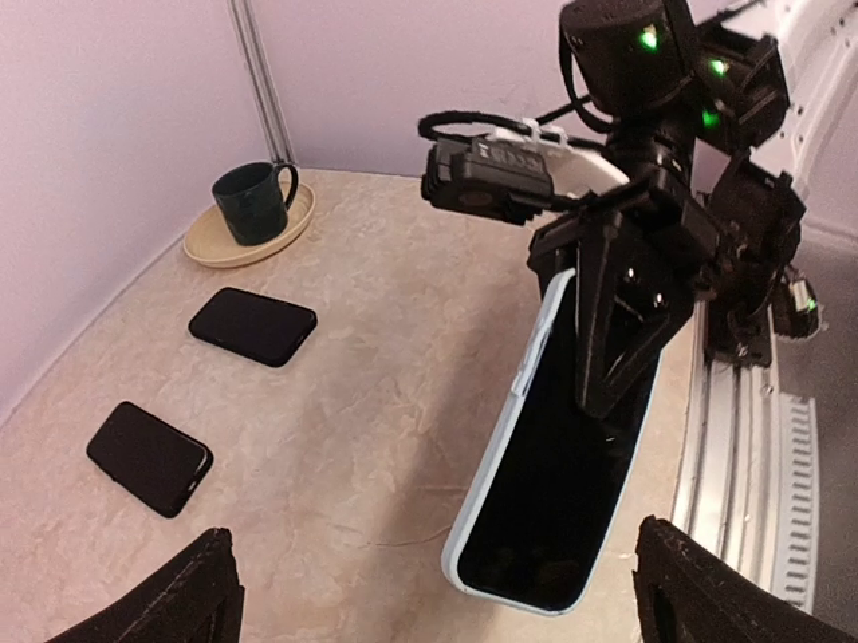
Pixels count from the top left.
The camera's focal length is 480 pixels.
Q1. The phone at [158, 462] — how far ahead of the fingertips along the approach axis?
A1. 21.1 centimeters.

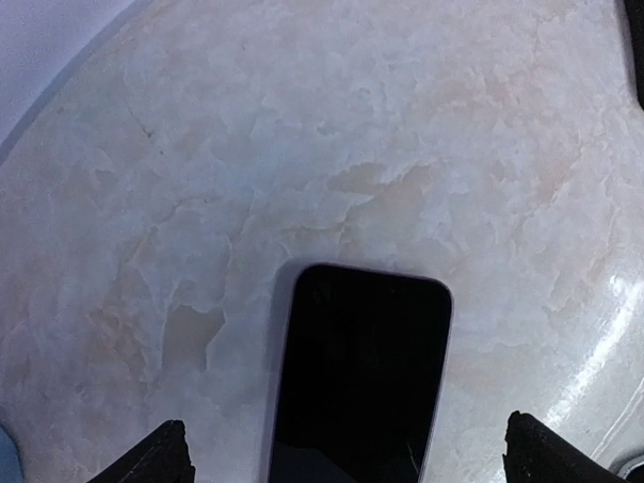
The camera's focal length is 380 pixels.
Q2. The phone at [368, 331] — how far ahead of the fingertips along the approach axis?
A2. 7.0 centimeters.

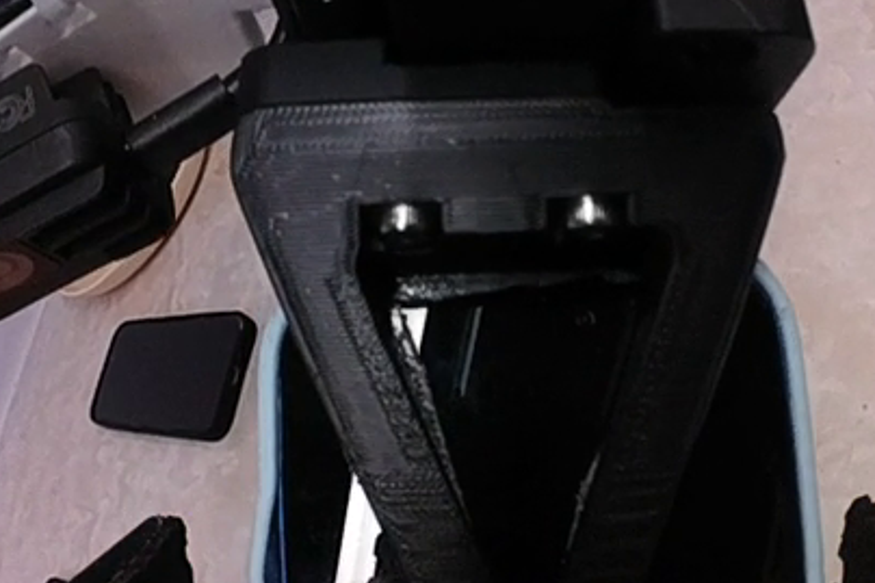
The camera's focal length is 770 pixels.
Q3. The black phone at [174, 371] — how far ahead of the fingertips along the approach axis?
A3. 26.4 centimeters.

